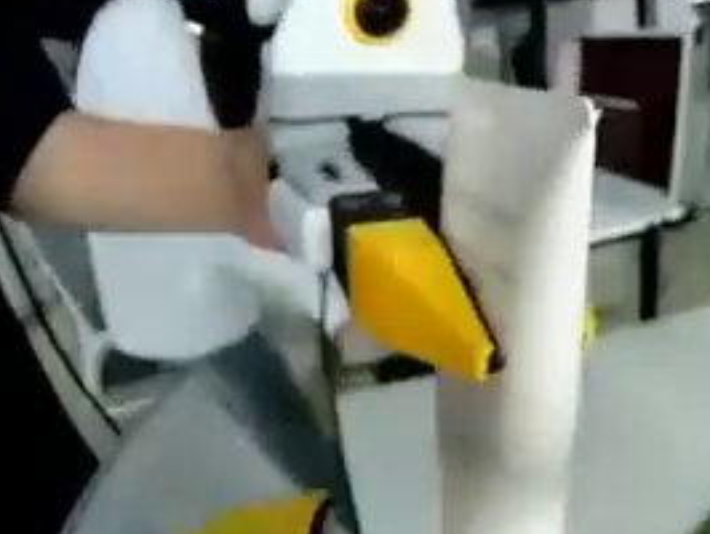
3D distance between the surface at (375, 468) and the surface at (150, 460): 262 millimetres
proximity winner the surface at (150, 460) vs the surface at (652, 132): the surface at (150, 460)
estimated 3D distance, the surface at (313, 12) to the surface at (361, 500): 404 millimetres
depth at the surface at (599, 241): 653 millimetres
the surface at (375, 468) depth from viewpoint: 506 millimetres
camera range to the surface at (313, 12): 187 millimetres
